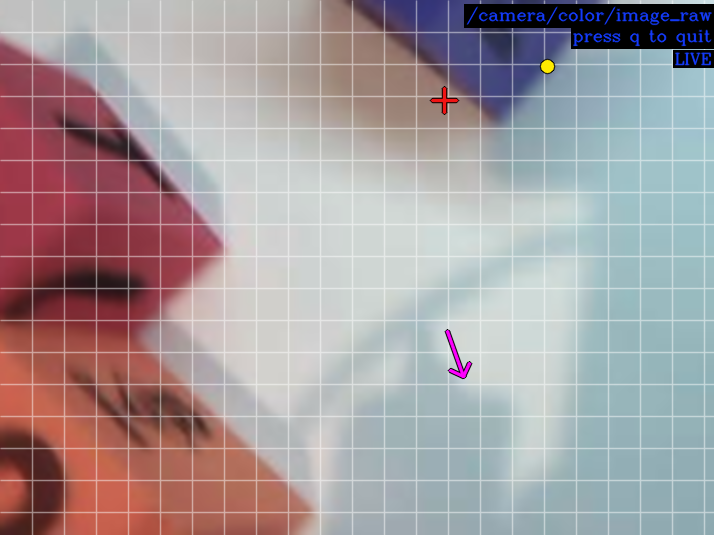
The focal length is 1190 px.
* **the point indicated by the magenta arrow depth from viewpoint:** 214 millimeters
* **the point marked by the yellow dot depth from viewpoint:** 215 millimeters
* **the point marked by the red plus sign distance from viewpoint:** 223 millimeters
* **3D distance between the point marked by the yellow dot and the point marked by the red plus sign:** 20 millimeters
